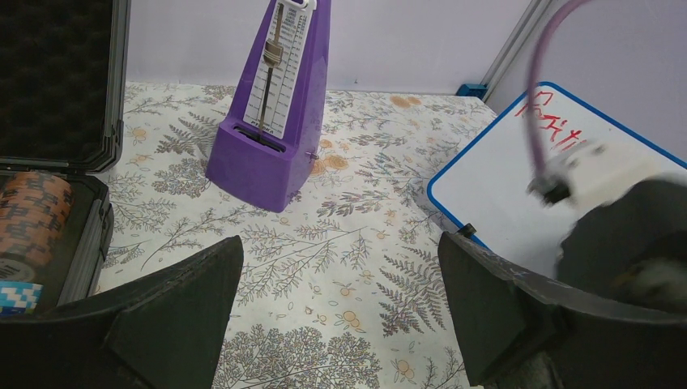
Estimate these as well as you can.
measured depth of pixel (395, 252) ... 37.7 cm
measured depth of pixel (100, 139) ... 27.4 cm
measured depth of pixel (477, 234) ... 39.8 cm
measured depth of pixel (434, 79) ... 73.8 cm
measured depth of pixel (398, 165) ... 49.8 cm
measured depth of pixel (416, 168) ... 50.4 cm
